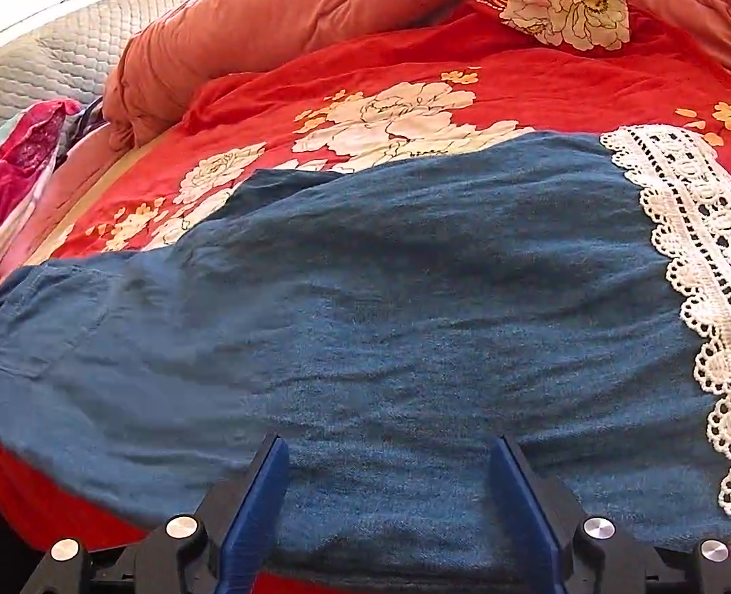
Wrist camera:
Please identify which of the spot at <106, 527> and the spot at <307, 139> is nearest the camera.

spot at <106, 527>

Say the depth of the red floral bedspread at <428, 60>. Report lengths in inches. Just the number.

18.8

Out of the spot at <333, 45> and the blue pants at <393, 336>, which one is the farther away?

spot at <333, 45>

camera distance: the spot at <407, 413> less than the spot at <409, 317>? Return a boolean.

True

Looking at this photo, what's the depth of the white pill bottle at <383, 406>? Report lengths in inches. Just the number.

Not visible

